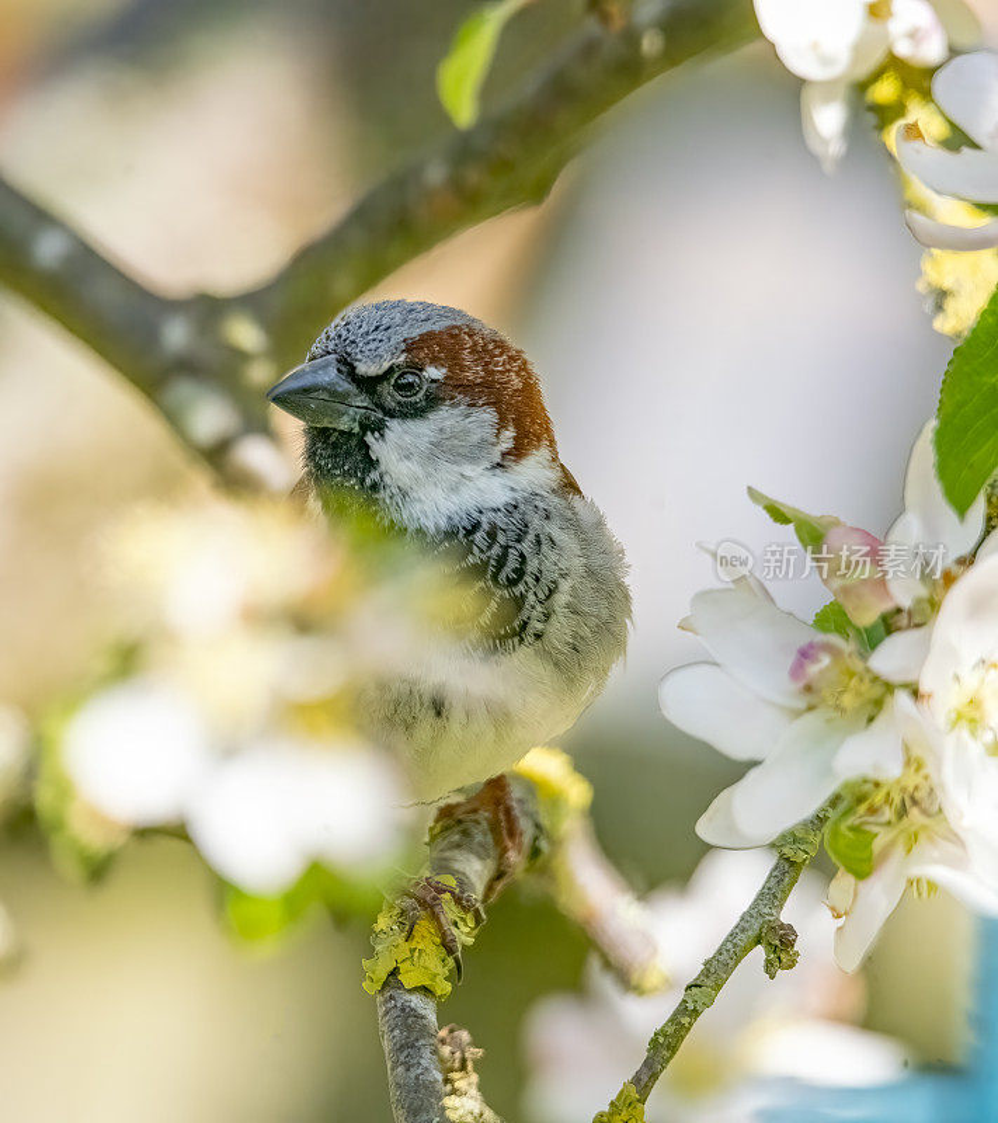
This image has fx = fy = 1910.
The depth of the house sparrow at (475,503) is 28 cm.
